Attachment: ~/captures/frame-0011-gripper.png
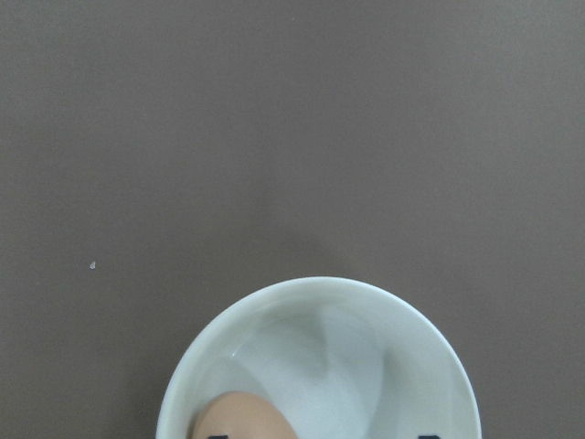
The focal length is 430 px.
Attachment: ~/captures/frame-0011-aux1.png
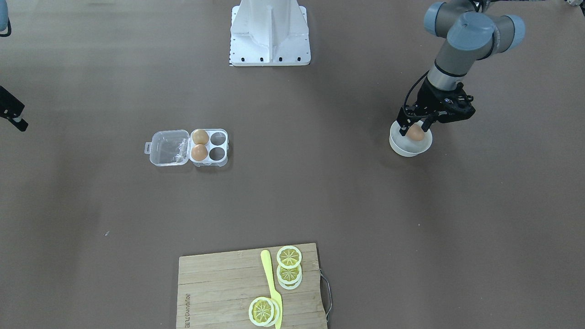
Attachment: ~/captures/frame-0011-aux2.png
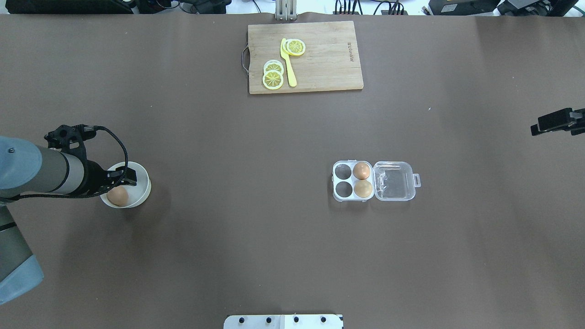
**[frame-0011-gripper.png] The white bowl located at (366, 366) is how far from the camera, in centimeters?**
It's roughly 20.1 centimeters from the lens.

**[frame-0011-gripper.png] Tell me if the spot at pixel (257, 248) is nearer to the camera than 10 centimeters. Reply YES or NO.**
NO

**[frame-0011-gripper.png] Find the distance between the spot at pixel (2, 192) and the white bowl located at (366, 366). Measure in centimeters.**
Just about 19.0 centimeters.

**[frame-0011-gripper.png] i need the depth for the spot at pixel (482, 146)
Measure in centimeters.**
I'd estimate 22.7 centimeters.

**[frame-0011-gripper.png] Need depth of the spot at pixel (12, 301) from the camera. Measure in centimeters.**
19.4 centimeters, roughly.

